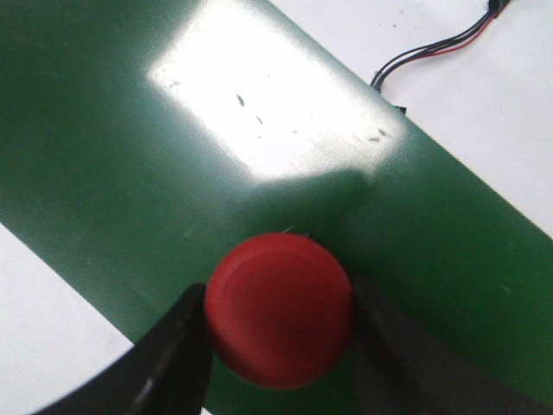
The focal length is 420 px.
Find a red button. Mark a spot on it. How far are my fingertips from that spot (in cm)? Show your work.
Where the fingertips would meet: pixel (284, 314), depth ≈ 11.7 cm
Red button: pixel (279, 296), depth ≈ 9.7 cm
Ahead = object depth − fingertip depth = 9.7 − 11.7 = -2.0 cm
Right of the fingertips ≈ -0.2 cm
Down from the fingertips ≈ -0.9 cm
Distance = √(ahead² + right² + down²) = √((-2.0)² + (-0.2)² + (-0.9)²) = 2.2 cm
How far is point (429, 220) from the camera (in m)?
0.18
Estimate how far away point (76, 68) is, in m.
0.19
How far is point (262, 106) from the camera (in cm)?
18.1
